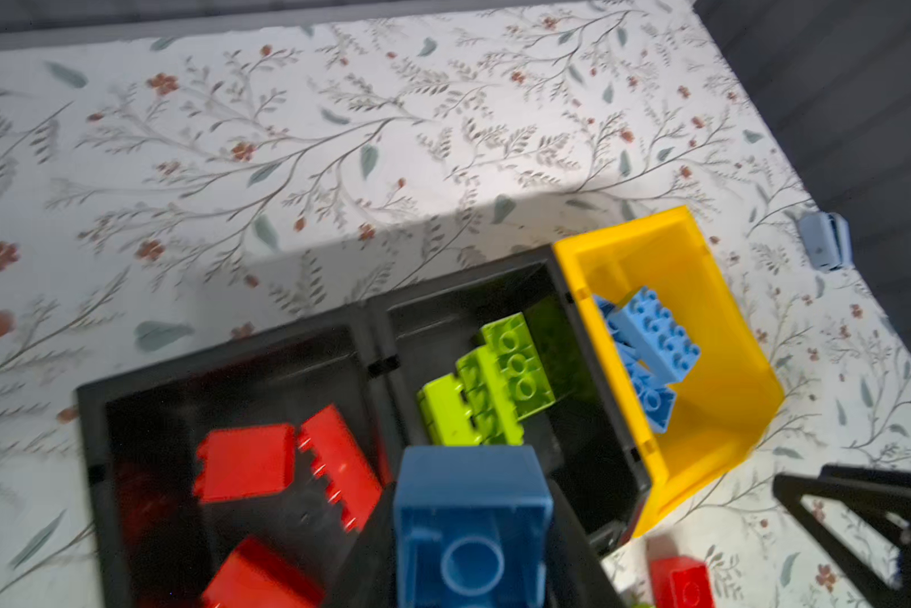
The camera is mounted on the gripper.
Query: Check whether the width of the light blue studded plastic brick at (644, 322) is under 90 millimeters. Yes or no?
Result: yes
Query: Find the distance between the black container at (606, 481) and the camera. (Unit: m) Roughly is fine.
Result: 0.23
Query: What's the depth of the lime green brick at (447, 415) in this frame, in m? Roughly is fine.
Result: 0.23
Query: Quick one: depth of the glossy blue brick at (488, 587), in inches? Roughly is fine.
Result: 3
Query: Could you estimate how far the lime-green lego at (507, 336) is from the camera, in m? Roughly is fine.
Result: 0.27
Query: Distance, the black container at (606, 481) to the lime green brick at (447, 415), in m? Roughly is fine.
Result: 0.10
